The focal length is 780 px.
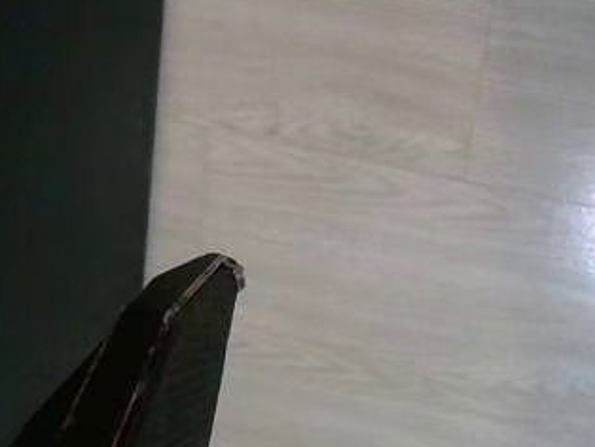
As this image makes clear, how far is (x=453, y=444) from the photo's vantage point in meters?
0.696

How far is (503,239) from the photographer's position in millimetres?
629

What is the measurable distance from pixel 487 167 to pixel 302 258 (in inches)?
7.51

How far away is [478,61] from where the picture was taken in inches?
23.18

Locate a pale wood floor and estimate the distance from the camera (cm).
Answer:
(378,53), 61.7 cm

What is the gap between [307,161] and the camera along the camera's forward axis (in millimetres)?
670

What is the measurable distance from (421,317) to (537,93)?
22.2 cm

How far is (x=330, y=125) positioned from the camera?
2.140ft

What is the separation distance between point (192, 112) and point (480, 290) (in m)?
0.296

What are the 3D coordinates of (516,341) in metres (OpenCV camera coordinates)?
(0.187, 0.101, 0.645)

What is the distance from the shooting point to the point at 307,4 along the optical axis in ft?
2.047

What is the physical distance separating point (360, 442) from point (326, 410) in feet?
0.143

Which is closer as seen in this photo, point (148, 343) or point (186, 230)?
point (148, 343)

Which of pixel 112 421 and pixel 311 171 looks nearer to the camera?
pixel 112 421

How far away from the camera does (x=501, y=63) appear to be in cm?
58.2

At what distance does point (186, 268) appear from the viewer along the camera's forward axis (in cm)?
10.2

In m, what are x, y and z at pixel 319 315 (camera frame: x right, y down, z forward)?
(0.022, 0.083, 0.716)

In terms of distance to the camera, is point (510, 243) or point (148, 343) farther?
point (510, 243)
